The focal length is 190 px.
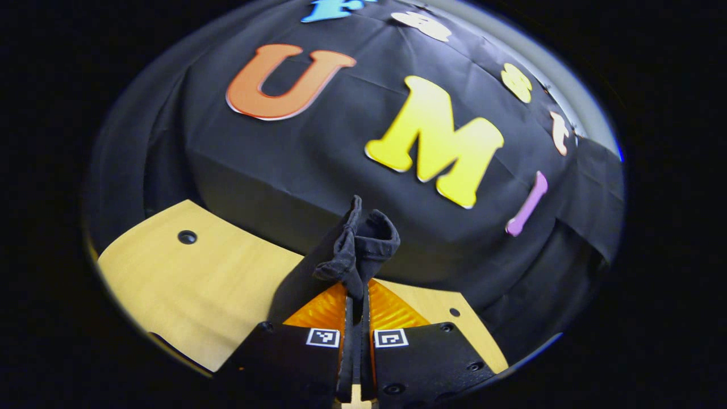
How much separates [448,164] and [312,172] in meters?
0.344

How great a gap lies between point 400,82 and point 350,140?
22.2 cm

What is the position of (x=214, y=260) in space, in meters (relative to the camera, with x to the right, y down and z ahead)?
(-0.338, 0.135, 0.296)

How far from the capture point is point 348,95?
13.78 inches

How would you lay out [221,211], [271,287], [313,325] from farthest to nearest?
1. [221,211]
2. [271,287]
3. [313,325]

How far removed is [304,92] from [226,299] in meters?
0.535

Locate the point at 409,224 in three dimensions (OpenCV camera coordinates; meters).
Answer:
(0.127, 0.048, 0.476)

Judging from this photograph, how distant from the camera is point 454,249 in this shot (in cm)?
53.3

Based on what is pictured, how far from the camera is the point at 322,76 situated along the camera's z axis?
12.81 inches

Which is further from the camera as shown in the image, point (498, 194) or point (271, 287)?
point (498, 194)

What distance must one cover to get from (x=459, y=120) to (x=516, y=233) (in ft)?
1.862

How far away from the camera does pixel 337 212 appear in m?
0.451

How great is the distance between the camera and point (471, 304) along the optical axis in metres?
0.729

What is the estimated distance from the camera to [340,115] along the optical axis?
366 millimetres

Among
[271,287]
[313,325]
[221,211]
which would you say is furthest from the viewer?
[221,211]

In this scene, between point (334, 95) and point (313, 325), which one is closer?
point (313, 325)

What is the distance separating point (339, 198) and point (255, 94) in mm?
399

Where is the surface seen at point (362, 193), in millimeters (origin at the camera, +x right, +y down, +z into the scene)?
(-1, -41, 437)

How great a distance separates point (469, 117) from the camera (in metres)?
0.375

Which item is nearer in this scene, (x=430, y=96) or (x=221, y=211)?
(x=430, y=96)

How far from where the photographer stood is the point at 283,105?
1.125ft

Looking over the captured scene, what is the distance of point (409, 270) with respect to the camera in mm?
550

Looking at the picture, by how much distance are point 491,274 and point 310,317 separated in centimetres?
87.5
